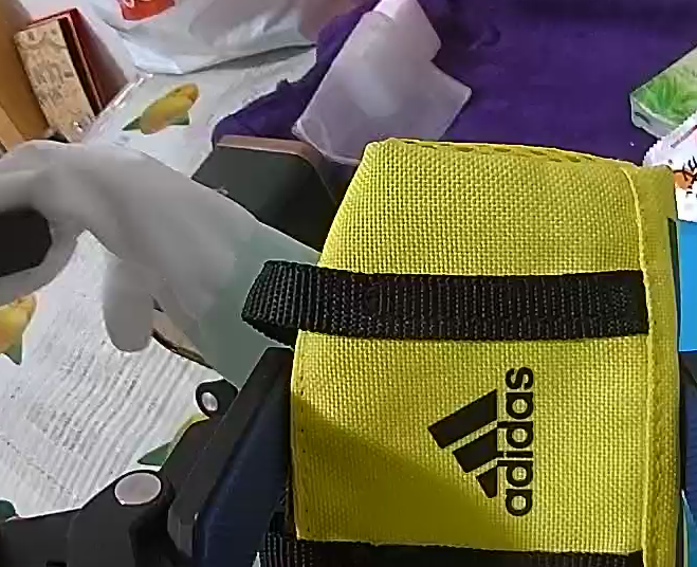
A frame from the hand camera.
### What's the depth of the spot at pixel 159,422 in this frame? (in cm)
Around 35.7 centimeters.

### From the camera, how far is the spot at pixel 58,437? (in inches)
Around 14.8 inches.

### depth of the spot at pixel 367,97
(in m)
Around 0.396 meters.

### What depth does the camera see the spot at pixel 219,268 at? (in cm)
Around 23.2 centimeters.

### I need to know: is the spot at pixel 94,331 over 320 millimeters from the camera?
Yes.

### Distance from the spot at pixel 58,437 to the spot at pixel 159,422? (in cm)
Around 8.1 centimeters.

